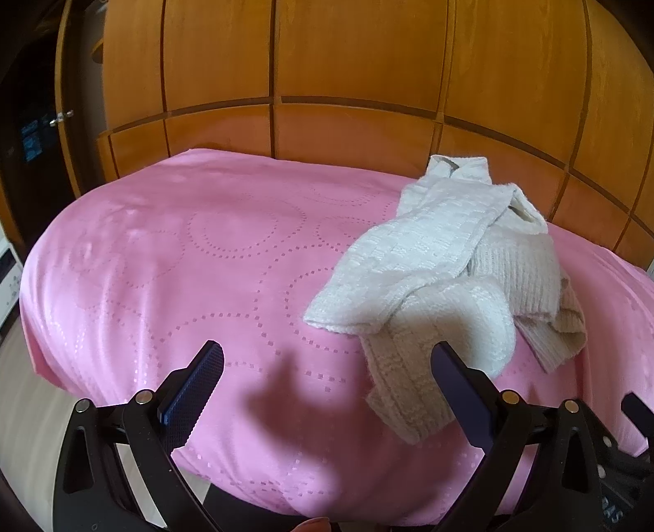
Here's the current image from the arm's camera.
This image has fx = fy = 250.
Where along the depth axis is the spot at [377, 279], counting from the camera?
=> 19.9 centimetres.
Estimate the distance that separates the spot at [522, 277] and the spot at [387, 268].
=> 12.3 centimetres.
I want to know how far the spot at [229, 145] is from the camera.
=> 61.6 centimetres.
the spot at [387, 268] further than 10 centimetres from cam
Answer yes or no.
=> Yes.
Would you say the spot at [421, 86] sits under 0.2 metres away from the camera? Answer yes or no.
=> No.
